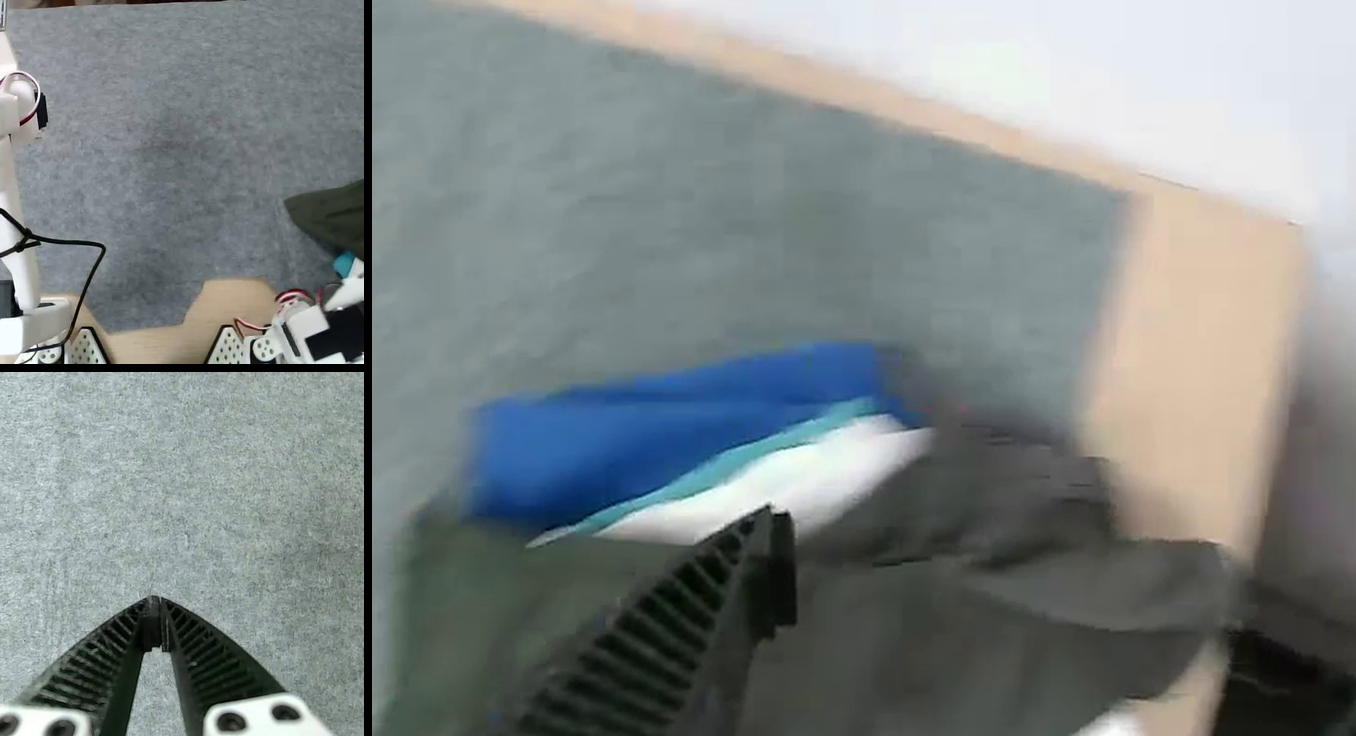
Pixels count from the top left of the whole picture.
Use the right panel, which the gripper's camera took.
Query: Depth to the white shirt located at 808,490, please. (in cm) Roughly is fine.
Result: 30 cm
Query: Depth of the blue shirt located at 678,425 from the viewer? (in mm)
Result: 315 mm
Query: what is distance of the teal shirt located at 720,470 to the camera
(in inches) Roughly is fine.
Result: 12 in
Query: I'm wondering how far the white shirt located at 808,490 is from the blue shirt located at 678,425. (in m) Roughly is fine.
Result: 0.06 m
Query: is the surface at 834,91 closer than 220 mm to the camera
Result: No
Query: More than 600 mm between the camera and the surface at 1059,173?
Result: No
